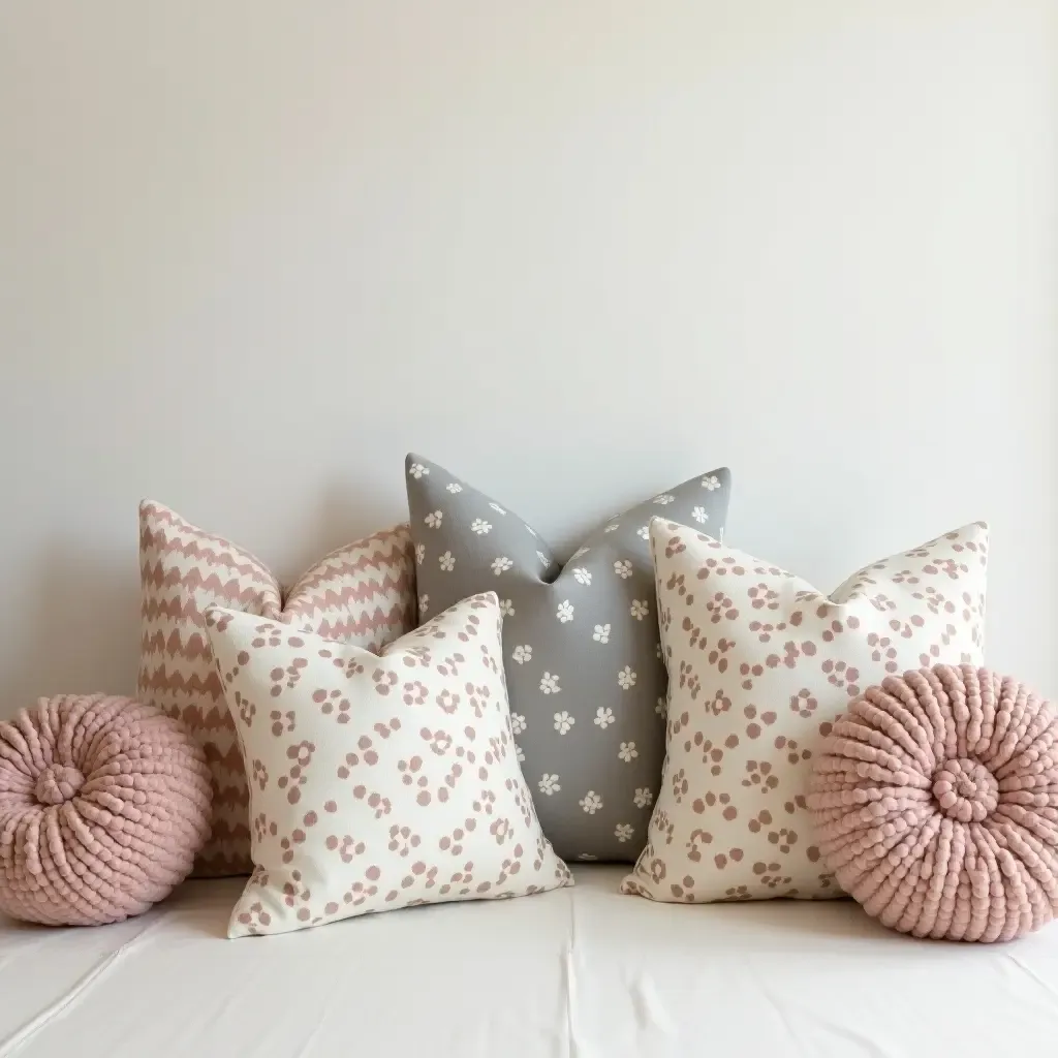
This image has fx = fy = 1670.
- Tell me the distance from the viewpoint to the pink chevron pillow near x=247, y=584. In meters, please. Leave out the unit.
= 2.228
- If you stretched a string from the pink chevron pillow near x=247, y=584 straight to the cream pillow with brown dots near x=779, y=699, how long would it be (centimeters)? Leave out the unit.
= 72.5
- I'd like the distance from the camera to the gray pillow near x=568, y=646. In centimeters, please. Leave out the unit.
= 218.3
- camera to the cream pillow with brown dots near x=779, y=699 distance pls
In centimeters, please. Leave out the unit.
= 201.4
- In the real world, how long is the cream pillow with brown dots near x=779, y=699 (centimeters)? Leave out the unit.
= 60.0
